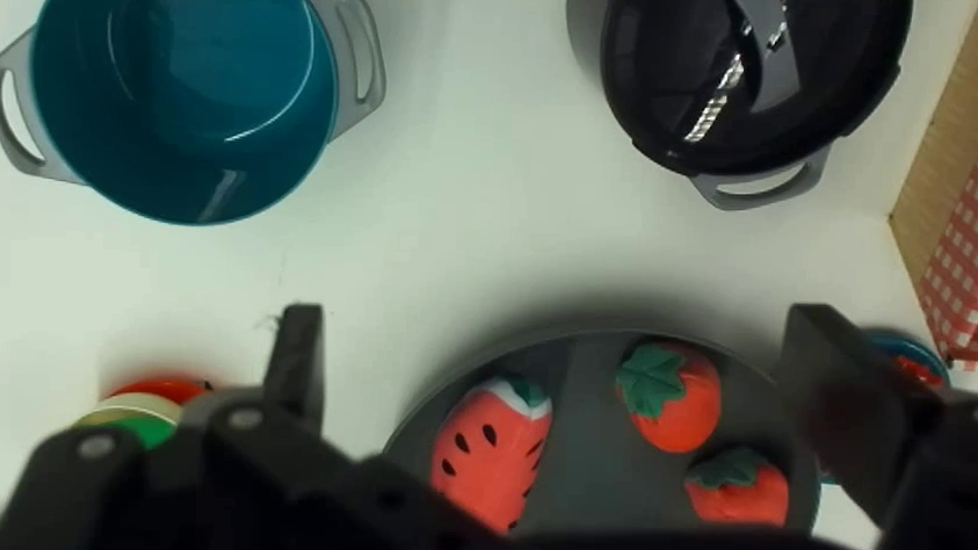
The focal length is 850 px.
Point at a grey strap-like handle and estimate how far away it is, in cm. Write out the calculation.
Pixel: (38, 161)
Opposite edges: (4, 50), (44, 176)
Span in the image = sqrt((44 - 4)^2 + (176 - 50)^2) = 132 px
Actual span ≈ 4.9 cm
Distance from the camera = focal length * actual span / span in the image = 850 * 4.9 / 132 = 31.6 cm
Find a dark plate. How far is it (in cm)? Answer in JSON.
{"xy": [610, 490], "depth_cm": 48.7}
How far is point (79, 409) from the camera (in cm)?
47.5
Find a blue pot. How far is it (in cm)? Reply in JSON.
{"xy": [193, 66], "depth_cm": 38.9}
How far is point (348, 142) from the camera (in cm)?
41.0
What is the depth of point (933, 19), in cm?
38.8
